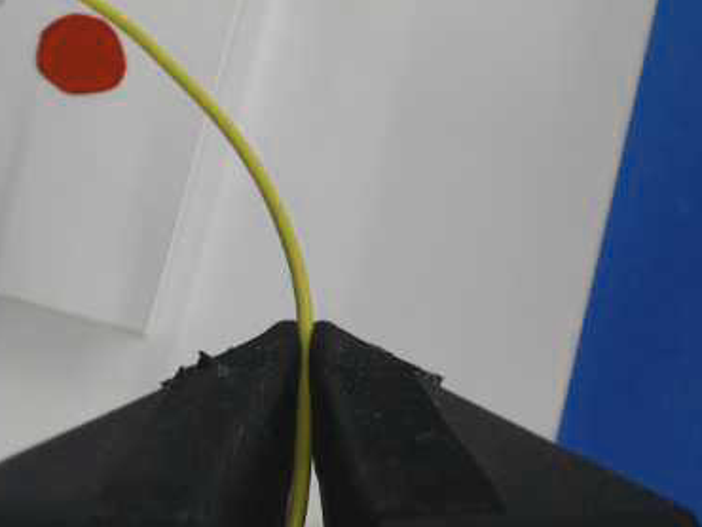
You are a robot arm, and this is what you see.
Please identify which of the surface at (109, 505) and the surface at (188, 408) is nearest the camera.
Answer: The surface at (109, 505)
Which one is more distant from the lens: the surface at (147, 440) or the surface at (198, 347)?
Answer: The surface at (198, 347)
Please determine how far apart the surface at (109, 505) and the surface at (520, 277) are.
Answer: 18.6 centimeters
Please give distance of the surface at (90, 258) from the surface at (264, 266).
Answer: 3.9 centimeters
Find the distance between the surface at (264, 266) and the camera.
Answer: 24.7 centimeters
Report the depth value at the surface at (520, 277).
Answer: 25.6 centimeters
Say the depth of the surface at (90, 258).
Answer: 22.3 centimeters
